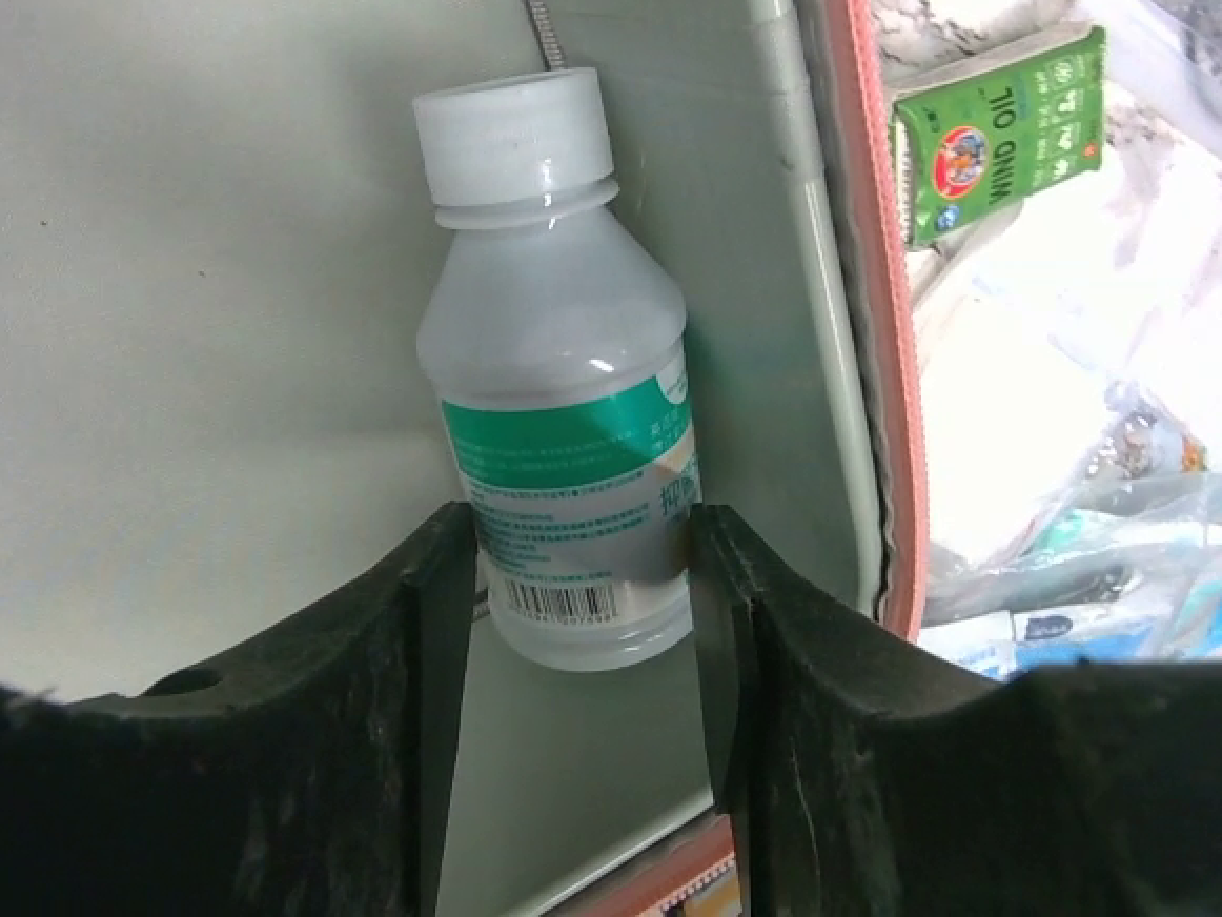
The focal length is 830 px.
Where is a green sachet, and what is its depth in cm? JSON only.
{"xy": [993, 127], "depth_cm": 17.7}
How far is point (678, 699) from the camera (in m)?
0.147
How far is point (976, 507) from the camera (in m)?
0.231
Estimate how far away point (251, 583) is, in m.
0.166
